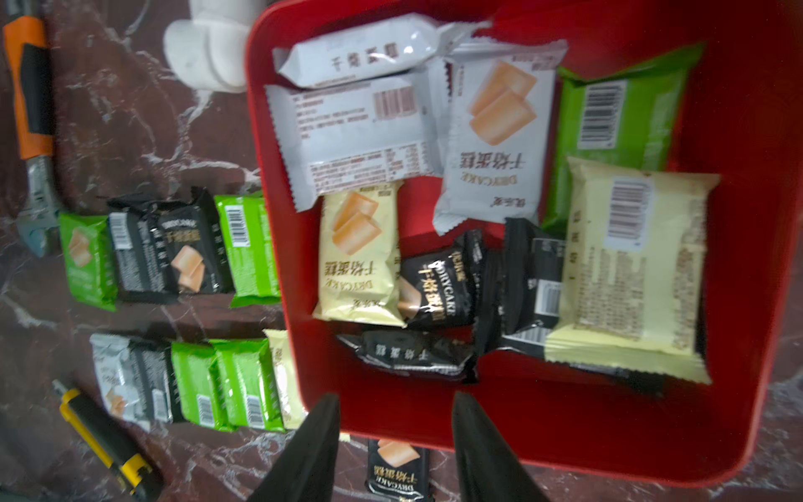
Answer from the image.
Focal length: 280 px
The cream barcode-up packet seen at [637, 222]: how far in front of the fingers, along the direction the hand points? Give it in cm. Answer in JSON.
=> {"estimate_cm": 4.0}
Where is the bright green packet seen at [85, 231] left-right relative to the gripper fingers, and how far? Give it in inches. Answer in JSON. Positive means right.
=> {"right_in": -10.2}
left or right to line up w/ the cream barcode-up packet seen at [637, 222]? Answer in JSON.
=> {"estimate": "right"}
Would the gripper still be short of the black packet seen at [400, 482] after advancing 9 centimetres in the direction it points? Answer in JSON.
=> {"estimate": false}
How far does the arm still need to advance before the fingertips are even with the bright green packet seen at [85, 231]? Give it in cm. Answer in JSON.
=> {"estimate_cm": 15.1}
